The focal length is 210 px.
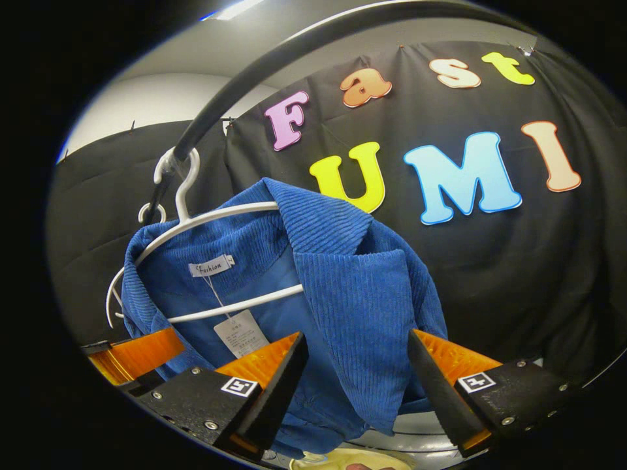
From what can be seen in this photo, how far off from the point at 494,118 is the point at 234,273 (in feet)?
2.829

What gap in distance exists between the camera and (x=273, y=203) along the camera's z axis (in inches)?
6.83

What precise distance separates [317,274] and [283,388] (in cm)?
8.9

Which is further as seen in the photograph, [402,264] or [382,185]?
[382,185]

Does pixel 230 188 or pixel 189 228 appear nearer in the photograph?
pixel 189 228

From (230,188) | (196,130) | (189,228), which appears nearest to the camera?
(196,130)

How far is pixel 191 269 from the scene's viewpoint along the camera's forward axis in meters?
0.187

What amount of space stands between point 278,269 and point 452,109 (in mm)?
787

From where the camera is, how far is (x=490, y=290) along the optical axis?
489 mm

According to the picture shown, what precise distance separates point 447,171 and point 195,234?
687mm

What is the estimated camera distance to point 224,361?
0.189 m

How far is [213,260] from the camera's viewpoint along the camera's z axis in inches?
7.47

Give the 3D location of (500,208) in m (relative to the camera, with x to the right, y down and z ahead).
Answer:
(0.573, -0.102, 0.454)

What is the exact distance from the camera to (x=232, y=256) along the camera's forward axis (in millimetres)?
193

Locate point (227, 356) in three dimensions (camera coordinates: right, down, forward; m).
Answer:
(-0.110, 0.155, 0.191)

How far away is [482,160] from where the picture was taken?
46.2 centimetres

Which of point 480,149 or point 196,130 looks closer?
point 196,130

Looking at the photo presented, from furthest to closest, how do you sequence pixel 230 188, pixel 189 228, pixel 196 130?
pixel 230 188
pixel 189 228
pixel 196 130

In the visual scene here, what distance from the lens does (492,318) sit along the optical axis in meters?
0.488

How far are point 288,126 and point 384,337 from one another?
1.020 m

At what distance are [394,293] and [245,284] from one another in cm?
14.1

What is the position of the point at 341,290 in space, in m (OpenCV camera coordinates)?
(0.019, 0.045, 0.143)

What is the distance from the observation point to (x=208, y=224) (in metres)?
0.194
